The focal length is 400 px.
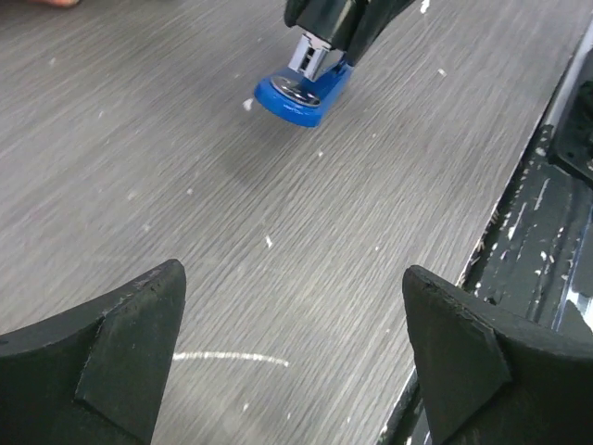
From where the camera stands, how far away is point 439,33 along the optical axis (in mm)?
381

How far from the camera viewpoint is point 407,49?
1.177 feet

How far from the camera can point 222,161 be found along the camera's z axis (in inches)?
10.34

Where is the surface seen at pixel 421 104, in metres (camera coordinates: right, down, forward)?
(0.104, -0.098, 0.332)

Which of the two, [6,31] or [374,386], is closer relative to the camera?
[374,386]

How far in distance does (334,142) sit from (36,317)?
0.21 metres

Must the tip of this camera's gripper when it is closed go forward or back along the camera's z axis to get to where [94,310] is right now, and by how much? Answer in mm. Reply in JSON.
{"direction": "back", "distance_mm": 54}

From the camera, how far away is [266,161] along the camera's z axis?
0.27 meters

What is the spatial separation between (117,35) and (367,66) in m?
0.20

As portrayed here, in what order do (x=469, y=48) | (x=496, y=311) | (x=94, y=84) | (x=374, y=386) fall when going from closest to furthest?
(x=496, y=311) < (x=374, y=386) < (x=94, y=84) < (x=469, y=48)

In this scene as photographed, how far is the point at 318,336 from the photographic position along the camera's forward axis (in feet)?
0.75

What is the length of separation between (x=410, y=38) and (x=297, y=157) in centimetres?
18.5

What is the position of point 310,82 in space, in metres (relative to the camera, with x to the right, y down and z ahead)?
(0.007, -0.070, 0.201)

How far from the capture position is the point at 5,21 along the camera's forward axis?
26.8 centimetres

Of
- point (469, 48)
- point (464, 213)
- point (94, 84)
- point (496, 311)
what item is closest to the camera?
point (496, 311)

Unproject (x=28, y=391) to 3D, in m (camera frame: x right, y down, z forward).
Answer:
(-0.042, 0.027, 0.062)

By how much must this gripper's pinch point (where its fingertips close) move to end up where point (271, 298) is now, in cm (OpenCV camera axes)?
(-1.2, 2.5, 8.2)

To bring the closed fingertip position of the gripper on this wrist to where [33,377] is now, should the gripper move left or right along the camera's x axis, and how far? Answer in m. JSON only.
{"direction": "left", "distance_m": 0.040}

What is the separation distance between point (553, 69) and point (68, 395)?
1.590 feet

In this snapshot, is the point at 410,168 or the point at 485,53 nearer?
the point at 410,168

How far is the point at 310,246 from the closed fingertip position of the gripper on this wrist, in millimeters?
103

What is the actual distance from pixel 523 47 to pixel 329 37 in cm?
33.2

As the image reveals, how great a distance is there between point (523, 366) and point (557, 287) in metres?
0.26

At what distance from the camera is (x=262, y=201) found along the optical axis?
25.7 cm

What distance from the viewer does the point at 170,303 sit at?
5.12 inches

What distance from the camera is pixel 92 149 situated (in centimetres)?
24.4
